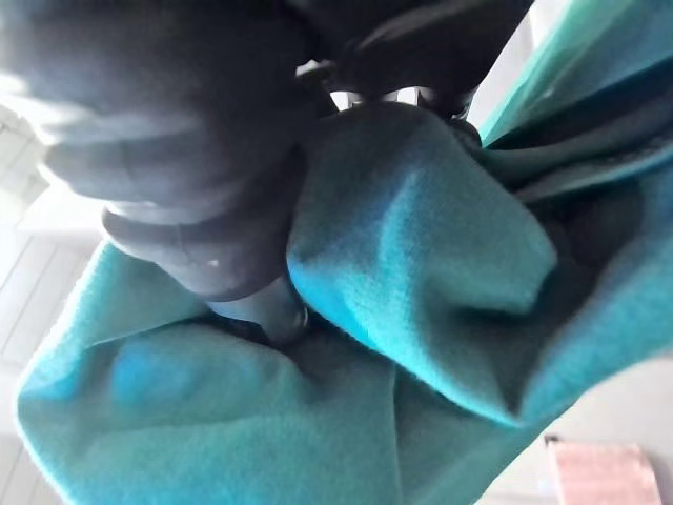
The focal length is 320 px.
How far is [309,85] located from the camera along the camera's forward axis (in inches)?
2.10

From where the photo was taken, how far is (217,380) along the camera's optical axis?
73 millimetres

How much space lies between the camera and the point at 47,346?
0.065m

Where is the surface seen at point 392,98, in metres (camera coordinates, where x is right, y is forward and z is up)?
(0.014, 0.070, 0.037)

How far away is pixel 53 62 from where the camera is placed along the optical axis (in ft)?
0.111

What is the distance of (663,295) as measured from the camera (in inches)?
2.00

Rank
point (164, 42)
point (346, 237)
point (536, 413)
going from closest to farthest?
point (164, 42), point (346, 237), point (536, 413)

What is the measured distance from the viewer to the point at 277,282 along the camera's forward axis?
0.204 feet

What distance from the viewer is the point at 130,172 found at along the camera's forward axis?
0.045 meters

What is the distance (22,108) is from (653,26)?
10.7cm

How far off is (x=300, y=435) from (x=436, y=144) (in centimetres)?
6.2

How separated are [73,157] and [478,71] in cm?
7.2

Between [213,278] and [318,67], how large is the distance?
0.041m

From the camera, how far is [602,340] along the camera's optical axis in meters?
0.068

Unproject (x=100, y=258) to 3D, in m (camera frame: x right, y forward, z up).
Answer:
(-0.048, 0.066, 0.001)

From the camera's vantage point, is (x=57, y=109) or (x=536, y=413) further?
(x=536, y=413)

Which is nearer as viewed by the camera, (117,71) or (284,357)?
(117,71)

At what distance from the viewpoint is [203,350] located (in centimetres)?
7.1

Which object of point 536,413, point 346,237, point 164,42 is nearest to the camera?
point 164,42

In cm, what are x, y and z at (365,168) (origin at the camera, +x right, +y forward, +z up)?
(0.6, 5.2, 1.6)

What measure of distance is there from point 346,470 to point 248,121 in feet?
0.225

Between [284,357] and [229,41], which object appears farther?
[284,357]
